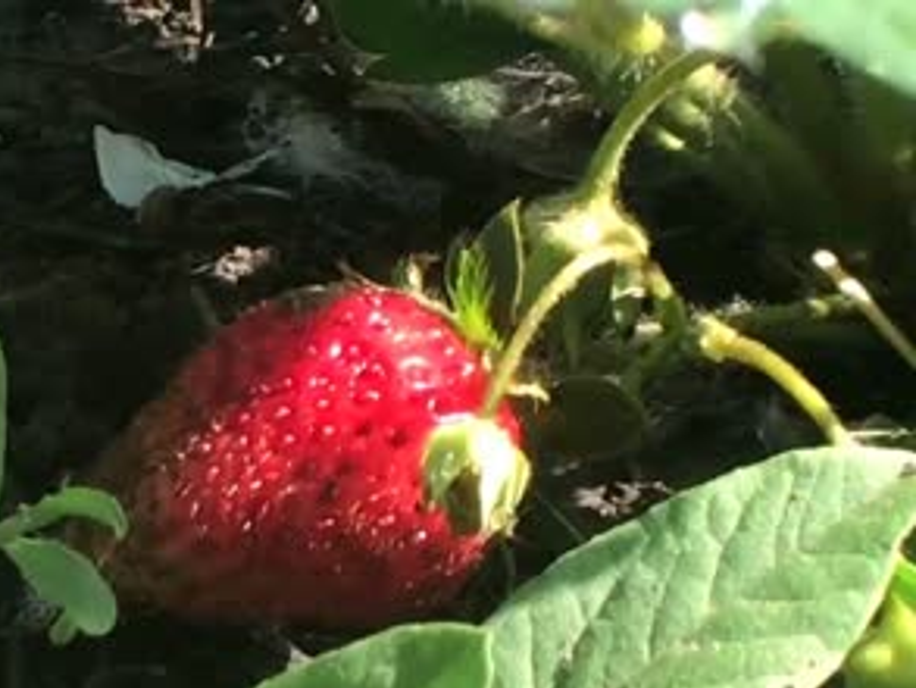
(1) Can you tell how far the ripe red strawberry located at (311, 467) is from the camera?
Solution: about 38.8 centimetres
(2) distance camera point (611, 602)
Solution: about 34.9 centimetres
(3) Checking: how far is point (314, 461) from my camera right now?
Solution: about 38.8 centimetres
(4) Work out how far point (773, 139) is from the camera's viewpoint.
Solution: about 42.1 centimetres
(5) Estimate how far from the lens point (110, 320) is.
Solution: about 42.9 centimetres
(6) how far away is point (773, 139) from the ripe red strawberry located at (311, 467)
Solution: about 6.4 centimetres
